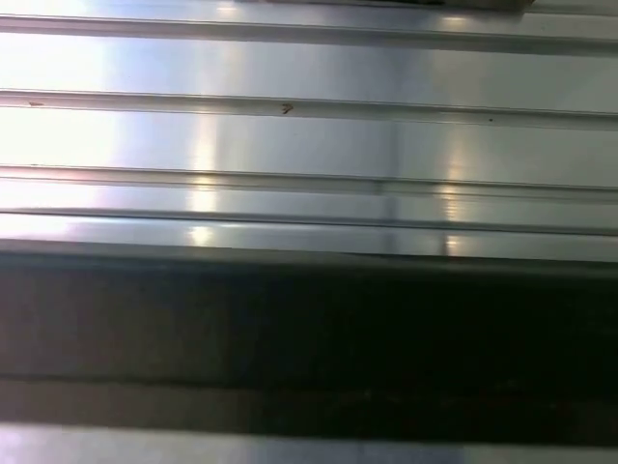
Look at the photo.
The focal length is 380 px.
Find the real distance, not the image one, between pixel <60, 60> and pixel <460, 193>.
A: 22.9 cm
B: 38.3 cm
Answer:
A
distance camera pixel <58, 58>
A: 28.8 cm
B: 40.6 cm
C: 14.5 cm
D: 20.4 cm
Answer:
D
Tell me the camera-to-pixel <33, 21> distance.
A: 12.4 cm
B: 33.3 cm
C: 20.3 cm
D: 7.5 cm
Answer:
C
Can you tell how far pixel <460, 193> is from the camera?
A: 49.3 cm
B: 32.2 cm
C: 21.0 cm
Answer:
C
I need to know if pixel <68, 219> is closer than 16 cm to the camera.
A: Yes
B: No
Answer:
B
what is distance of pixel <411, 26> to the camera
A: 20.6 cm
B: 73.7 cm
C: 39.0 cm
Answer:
A
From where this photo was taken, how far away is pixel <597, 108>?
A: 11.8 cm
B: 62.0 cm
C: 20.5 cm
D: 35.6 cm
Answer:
C
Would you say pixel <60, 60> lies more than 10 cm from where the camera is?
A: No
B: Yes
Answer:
B
